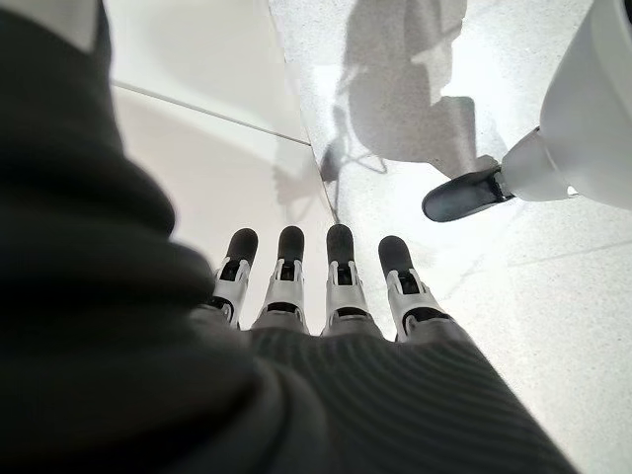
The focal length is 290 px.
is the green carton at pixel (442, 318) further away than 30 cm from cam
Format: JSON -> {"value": null}
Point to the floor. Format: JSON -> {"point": [513, 285]}
